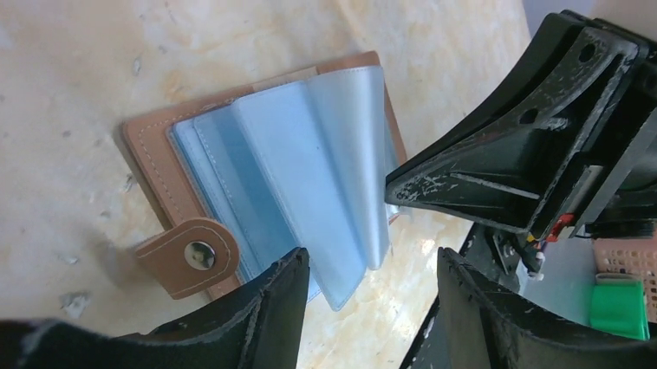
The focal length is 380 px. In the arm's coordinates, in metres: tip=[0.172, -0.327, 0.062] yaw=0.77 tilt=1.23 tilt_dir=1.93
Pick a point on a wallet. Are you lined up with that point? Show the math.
Wallet: at (264, 159)
Going straight down, the gripper lands at: (329, 257)
Error right in the image ~ -0.032 m
Error up in the image ~ 0.038 m
Image right, in the arm's axes = (cos(yaw), sin(yaw)) = (cos(0.77), sin(0.77)) = (0.718, 0.696)
Image up, in the arm's axes = (-sin(yaw), cos(yaw)) = (-0.696, 0.718)
Move = error right * image right + error up * image up = -0.032 * (0.718, 0.696) + 0.038 * (-0.696, 0.718) = (-0.049, 0.005) m
Goal = tip + move = (0.172, -0.327) + (-0.049, 0.005) = (0.123, -0.322) m
Length of the move = sqrt((-0.049)**2 + 0.005**2) = 0.049 m
Lined up (within 0.02 m)? 0.049 >= 0.02, so no
